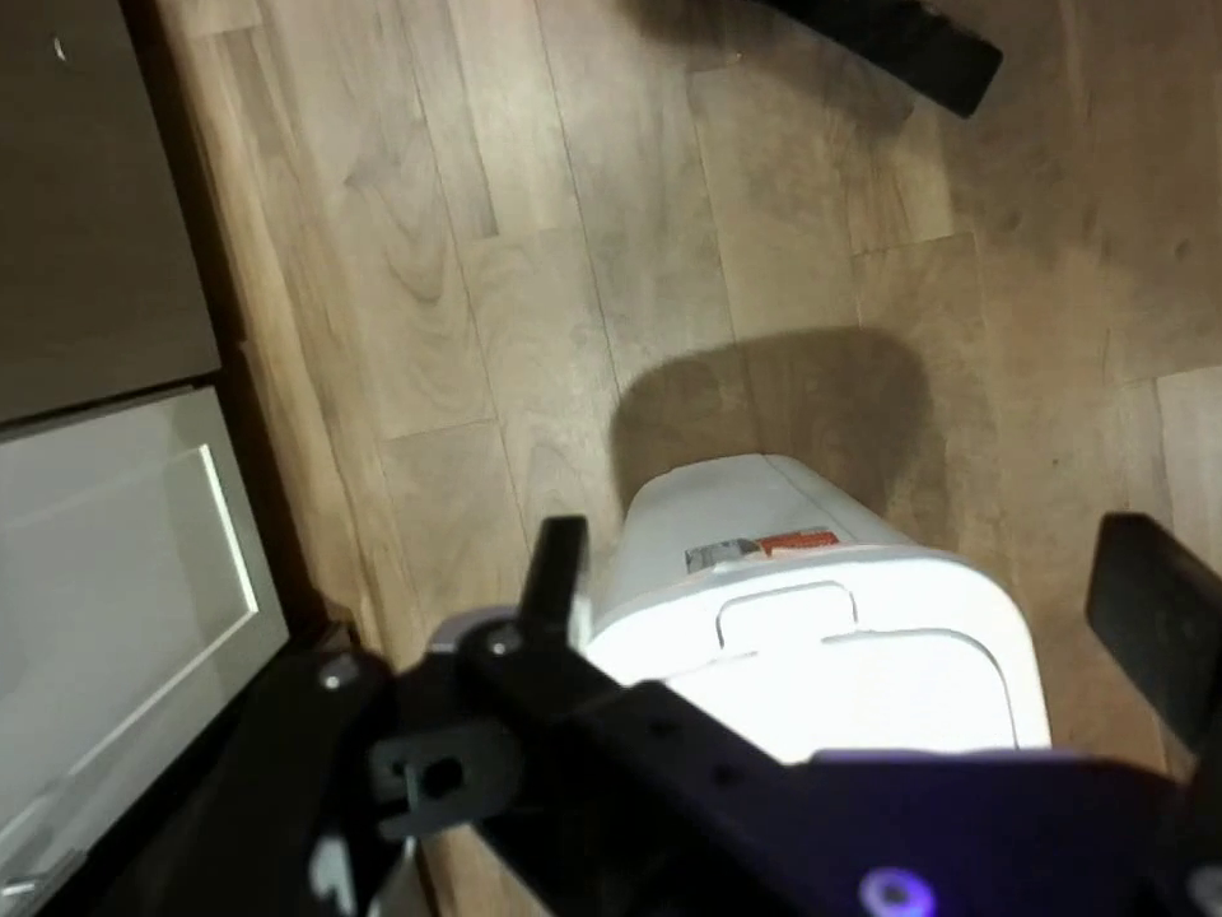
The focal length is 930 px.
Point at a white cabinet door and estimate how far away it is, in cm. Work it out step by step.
Location: (69, 611)
Endpoints: (69, 422), (69, 870)
Size in pixels = 870 - 422 = 448 px
Physical size ≈ 34.0 cm
Depth = focal length × physical size / size in pixels = 930 × 34.0 / 448 = 70.6 cm
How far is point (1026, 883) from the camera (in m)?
0.080
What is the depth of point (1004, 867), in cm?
8.2
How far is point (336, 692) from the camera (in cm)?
10.3
